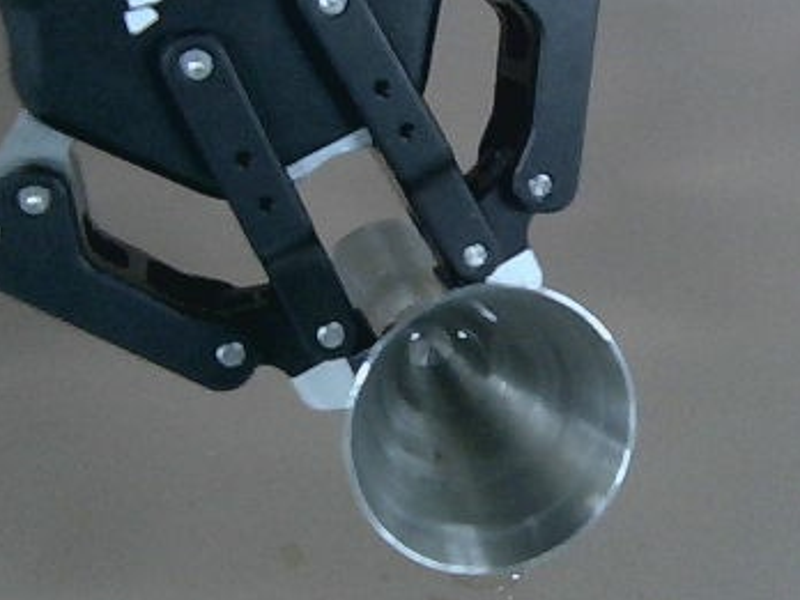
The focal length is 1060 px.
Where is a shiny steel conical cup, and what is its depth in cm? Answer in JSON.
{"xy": [490, 431], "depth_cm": 20.4}
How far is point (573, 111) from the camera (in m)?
0.216
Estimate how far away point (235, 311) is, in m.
0.209
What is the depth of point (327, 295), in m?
0.209
